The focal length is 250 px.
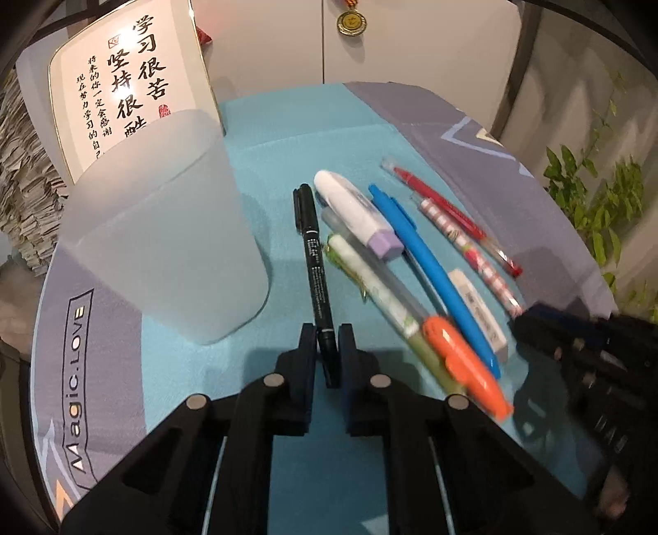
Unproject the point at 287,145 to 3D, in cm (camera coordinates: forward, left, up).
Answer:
(22.0, 4.1, 11.8)

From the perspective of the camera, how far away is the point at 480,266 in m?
0.143

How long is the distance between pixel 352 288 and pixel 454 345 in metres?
0.064

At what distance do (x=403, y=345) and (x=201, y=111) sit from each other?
14.4 cm

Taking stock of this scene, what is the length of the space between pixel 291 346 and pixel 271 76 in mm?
554

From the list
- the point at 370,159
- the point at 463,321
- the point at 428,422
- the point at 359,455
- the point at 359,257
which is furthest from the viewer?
the point at 370,159

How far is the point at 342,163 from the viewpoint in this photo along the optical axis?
202 mm

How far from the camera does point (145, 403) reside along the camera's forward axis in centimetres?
9.9

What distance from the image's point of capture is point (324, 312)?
12.4cm

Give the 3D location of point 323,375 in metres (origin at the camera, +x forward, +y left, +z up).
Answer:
(0.115, 0.004, -0.052)

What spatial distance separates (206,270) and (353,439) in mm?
97

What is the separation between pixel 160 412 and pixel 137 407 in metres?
0.019

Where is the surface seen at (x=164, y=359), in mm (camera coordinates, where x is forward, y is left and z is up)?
(115, 96, -52)

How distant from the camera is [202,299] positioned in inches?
3.67

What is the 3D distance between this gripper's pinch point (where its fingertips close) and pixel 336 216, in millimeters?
74

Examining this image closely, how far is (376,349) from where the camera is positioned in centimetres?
12.2

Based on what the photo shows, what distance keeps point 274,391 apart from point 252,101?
0.368 metres

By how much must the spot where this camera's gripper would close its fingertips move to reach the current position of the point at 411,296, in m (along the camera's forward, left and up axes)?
(0.008, -0.047, 0.019)

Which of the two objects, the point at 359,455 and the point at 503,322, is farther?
the point at 503,322

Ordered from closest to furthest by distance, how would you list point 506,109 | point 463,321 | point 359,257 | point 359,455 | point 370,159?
point 359,455 → point 463,321 → point 359,257 → point 370,159 → point 506,109

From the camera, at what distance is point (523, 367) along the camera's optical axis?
0.361ft

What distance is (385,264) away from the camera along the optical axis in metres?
0.147

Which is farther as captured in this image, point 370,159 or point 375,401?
point 370,159

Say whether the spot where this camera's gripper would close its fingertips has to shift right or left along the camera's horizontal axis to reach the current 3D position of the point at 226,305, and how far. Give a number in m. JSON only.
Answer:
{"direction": "left", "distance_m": 0.047}

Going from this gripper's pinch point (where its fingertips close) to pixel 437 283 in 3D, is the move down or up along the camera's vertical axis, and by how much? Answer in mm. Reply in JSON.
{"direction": "up", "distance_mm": 27}

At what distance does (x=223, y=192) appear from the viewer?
75 millimetres
